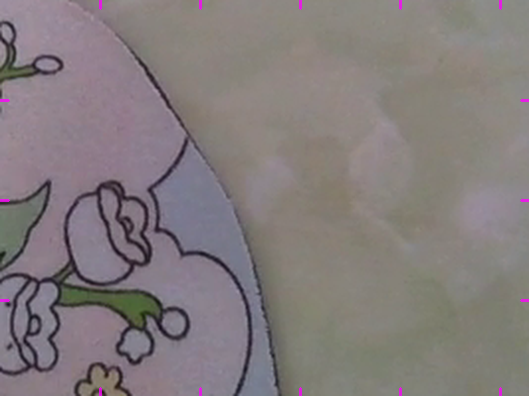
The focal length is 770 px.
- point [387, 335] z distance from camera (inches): 4.2
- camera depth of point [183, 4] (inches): 4.8
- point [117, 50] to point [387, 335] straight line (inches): 2.3
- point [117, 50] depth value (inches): 4.8
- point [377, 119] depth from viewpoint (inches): 4.4
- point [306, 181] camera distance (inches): 4.4
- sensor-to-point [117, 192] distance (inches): 4.6
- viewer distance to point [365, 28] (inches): 4.5
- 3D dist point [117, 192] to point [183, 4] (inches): 1.2
